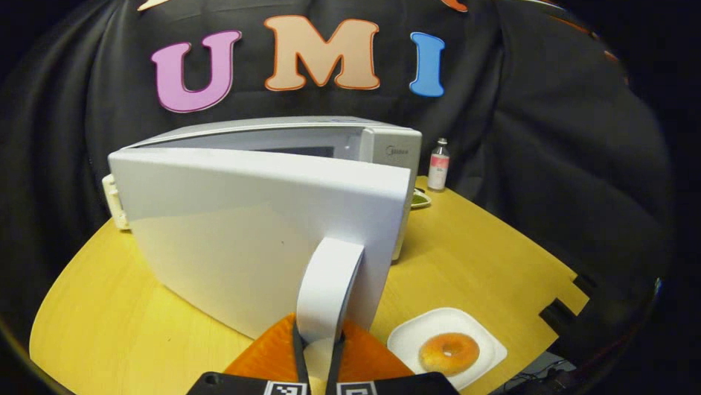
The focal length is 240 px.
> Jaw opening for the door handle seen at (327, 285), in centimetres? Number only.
2.2
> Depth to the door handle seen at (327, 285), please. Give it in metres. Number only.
0.099
